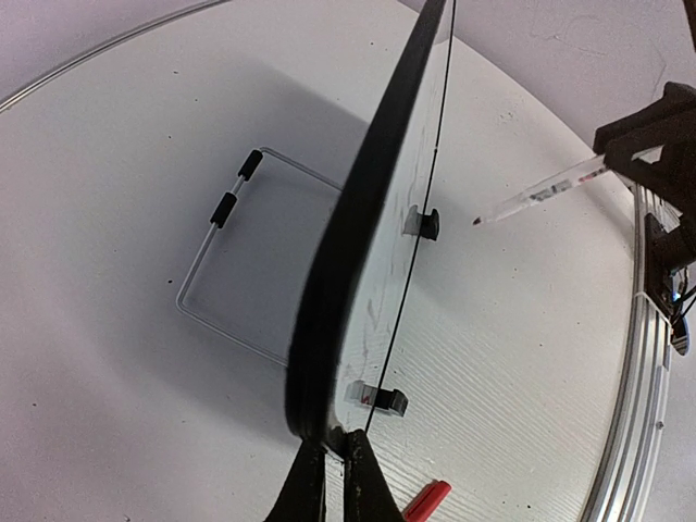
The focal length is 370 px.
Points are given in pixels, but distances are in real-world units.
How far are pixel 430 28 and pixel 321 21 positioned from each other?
470mm

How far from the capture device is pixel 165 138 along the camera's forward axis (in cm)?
29.7

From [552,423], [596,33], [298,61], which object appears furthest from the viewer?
[596,33]

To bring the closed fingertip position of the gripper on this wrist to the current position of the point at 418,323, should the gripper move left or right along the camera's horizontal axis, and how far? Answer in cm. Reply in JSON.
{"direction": "right", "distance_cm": 6.2}

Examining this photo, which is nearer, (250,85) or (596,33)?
(250,85)

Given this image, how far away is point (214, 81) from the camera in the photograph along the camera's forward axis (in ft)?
1.136

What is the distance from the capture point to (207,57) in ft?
1.191

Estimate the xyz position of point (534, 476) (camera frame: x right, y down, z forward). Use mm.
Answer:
(169, 192, 249)

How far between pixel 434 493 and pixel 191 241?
10.07 inches

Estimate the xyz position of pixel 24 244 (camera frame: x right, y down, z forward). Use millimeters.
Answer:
(-245, -8, 217)

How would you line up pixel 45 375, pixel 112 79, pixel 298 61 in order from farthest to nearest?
pixel 298 61, pixel 112 79, pixel 45 375

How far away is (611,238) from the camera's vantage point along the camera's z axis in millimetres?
438

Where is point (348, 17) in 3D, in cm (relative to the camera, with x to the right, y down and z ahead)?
(1.5, -36.2, 48.9)

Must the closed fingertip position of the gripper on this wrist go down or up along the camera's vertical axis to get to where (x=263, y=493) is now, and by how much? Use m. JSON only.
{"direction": "down", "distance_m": 0.099}

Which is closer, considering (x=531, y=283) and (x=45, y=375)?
(x=45, y=375)

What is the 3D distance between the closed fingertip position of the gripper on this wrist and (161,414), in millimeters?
165

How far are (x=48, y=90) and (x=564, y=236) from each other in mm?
619

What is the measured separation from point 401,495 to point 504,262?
23.6 centimetres

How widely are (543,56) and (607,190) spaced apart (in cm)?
25.9

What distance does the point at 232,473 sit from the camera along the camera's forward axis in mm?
198

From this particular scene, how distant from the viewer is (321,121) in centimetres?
35.9

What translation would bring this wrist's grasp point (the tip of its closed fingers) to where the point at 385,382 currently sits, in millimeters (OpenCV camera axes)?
(34, 41, 163)

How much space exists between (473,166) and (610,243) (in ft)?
0.822

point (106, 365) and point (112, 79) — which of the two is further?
point (112, 79)

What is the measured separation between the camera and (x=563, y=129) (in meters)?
0.535

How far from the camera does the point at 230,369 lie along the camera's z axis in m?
0.230

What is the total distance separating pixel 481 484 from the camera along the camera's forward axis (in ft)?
0.774
